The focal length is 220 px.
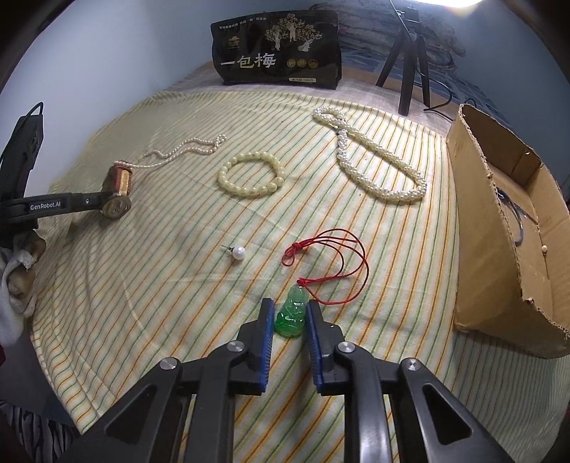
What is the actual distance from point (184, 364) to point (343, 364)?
0.200 feet

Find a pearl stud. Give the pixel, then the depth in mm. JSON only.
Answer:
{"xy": [237, 252], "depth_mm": 140}

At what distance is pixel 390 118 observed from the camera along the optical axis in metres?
0.221

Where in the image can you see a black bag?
[278,49]

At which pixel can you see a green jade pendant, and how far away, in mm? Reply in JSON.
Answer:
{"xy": [291, 315], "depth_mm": 119}

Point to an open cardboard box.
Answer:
(499, 228)

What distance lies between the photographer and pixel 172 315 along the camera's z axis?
0.126 m

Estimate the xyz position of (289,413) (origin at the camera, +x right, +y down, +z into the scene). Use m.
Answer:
(0.002, 0.090, 0.094)

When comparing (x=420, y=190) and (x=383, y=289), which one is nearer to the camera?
(x=383, y=289)

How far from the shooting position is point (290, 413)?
0.094m

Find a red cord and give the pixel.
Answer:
[298, 246]

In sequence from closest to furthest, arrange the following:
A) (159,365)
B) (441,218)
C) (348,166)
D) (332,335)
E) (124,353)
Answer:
(159,365) < (332,335) < (124,353) < (441,218) < (348,166)

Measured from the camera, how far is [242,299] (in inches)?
5.09

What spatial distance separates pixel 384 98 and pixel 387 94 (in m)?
0.027

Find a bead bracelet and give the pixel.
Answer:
(251,175)

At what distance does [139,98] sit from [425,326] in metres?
0.654

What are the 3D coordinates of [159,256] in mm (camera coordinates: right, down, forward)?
(-98, 6, 149)

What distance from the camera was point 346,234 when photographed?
0.146m

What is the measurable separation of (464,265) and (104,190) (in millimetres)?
311

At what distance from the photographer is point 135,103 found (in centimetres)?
34.7

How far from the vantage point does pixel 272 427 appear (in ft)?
0.297

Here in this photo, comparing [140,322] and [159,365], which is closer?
[159,365]

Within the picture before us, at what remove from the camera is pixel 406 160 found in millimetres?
186
